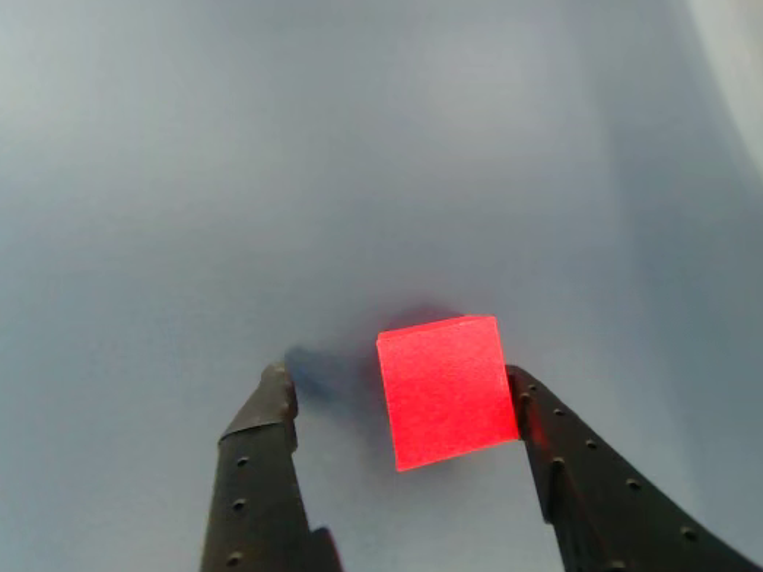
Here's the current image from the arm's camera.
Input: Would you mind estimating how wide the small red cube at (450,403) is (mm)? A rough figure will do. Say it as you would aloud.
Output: thirty-two millimetres
